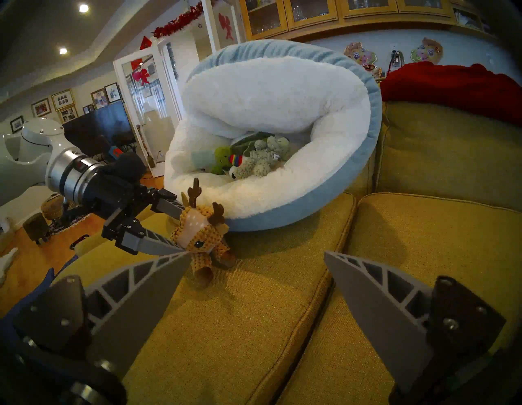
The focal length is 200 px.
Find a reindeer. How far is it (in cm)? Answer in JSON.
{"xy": [202, 228], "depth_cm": 27.9}
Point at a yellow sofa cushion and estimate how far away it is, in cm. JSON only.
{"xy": [225, 342], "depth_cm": 23.2}
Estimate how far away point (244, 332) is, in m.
0.243
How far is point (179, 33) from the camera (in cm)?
239.0
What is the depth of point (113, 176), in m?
0.267
